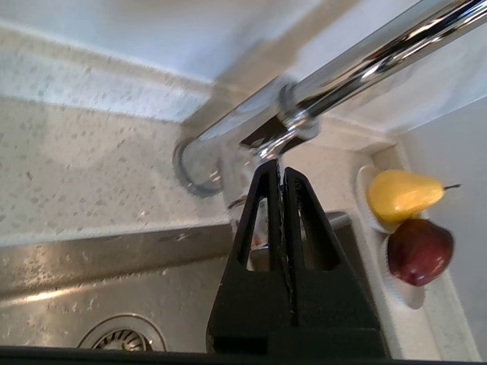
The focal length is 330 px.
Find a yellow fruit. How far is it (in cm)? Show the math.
Location: (404, 191)
Edge pixels: (371, 209), (427, 176)
Apparent span = √((427 - 371)² + (209 - 176)²) = 65 px
Actual span ≈ 8.4 cm
Distance from the camera = focal length · actual span / apparent span = 330 · 8.4 / 65 = 42.6 cm
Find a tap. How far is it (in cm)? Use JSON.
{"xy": [271, 123], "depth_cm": 21.4}
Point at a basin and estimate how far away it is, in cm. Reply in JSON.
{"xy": [115, 293], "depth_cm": 41.5}
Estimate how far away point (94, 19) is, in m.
0.177
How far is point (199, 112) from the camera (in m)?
0.277
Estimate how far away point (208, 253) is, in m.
0.485
